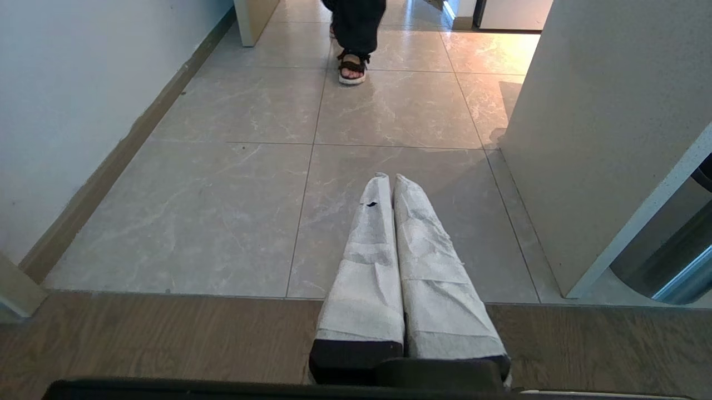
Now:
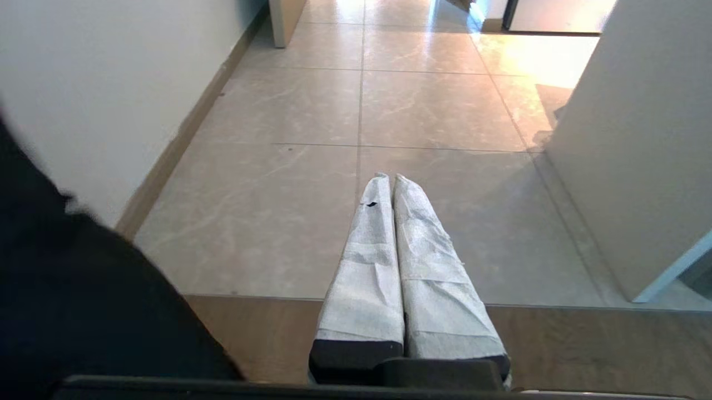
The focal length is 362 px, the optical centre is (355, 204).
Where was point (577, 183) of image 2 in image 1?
[524, 180]
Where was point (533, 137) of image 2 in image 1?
[490, 134]
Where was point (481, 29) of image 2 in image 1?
[453, 27]
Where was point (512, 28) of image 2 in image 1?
[482, 26]
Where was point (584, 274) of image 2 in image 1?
[523, 271]
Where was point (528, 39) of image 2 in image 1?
[497, 36]
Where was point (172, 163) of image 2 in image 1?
[123, 162]
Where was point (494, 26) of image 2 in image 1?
[464, 25]
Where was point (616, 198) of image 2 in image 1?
[554, 194]
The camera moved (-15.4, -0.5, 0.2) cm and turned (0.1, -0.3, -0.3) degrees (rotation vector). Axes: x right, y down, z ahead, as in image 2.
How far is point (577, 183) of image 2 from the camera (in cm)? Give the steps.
Same point in image 1: (524, 180)
Lens distortion: small
Corrected for the turn = (524, 180) rotated by (-0.1, 0.3, 0.3) degrees = (526, 181)
Parallax in x = 526 - 577 = -51 px
Pixels from centre = 526 - 355 = 171 px
Depth = (focal length * move right - pixels from centre * move ahead) / parallax = (362 * (-15.4) - 171 * 0.2) / (-51) = (-5574.8 - 34.2) / (-51) = -5609 / (-51) = 110.0 cm
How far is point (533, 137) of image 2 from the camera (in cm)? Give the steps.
Same point in image 1: (490, 134)
Lens distortion: small
Corrected for the turn = (490, 134) rotated by (-0.1, 0.3, 0.3) degrees = (492, 135)
Parallax in x = 492 - 533 = -41 px
Pixels from centre = 492 - 355 = 137 px
Depth = (focal length * move right - pixels from centre * move ahead) / parallax = (362 * (-15.4) - 137 * 0.2) / (-41) = (-5574.8 - 27.4) / (-41) = -5602.2 / (-41) = 136.6 cm
